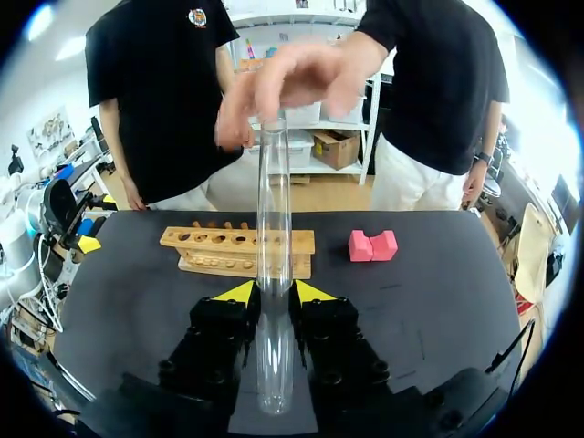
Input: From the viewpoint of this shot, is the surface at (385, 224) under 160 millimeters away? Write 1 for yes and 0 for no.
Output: 0
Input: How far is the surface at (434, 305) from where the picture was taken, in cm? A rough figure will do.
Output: approx. 23 centimeters
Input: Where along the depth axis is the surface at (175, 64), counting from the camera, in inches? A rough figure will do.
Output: approx. 11 inches
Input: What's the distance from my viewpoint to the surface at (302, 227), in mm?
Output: approx. 383 millimeters
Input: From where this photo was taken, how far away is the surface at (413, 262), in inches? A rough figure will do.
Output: approx. 12 inches
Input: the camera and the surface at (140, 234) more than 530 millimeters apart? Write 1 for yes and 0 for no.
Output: 0
